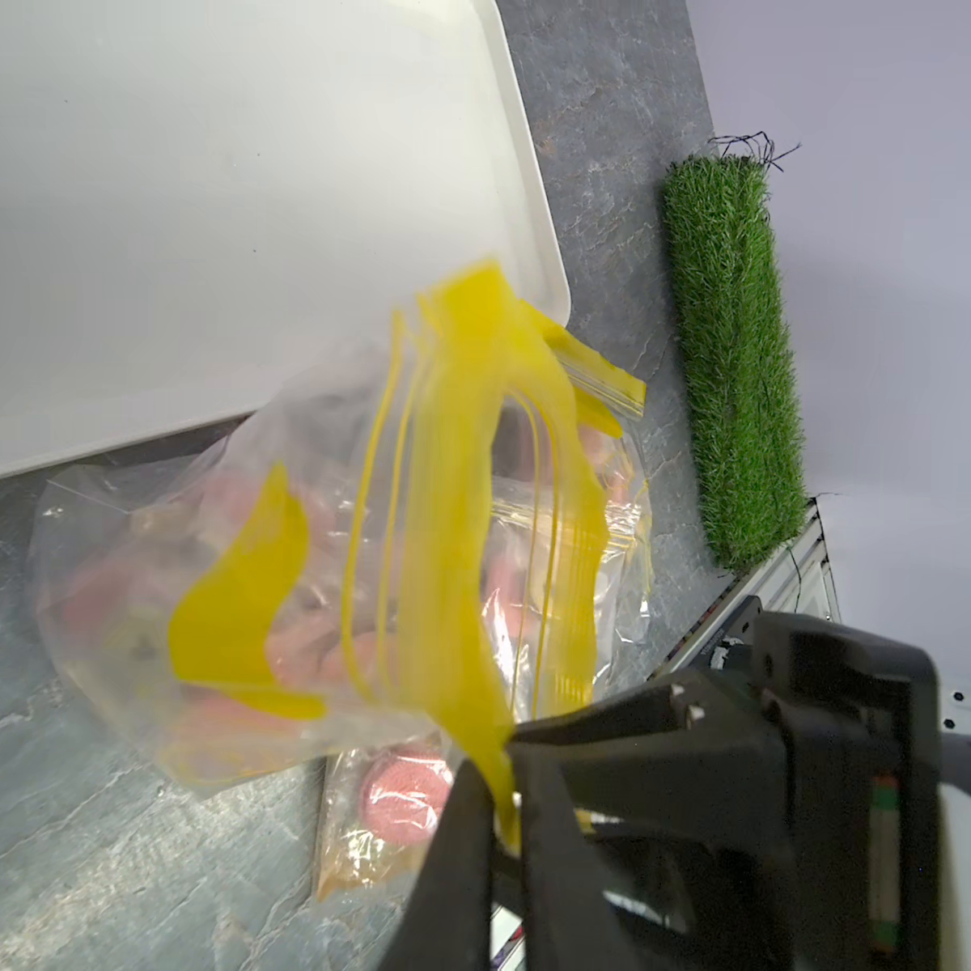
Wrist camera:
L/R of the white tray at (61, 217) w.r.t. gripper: Left.
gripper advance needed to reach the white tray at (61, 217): 6.7 inches.
